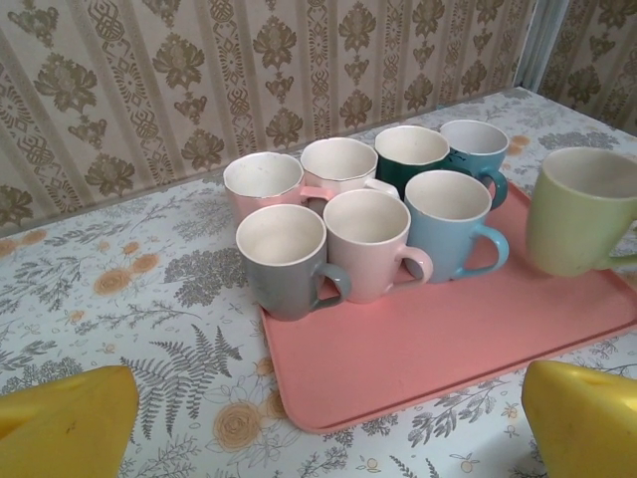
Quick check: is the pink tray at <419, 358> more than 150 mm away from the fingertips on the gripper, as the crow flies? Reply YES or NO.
YES
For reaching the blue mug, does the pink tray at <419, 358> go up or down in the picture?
up
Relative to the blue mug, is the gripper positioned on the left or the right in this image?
left
